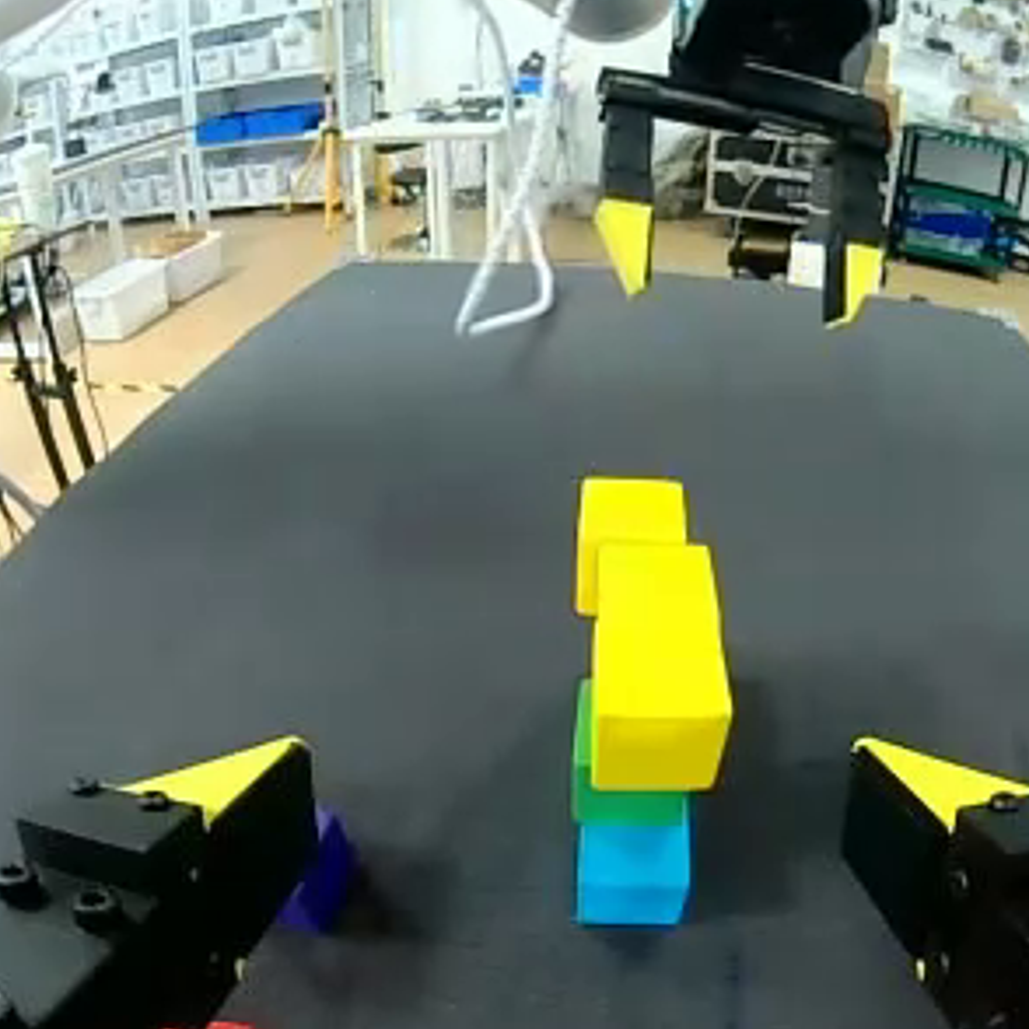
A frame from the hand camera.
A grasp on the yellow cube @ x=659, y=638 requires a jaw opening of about 2.9 cm.
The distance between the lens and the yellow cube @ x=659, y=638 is 17.2 cm.
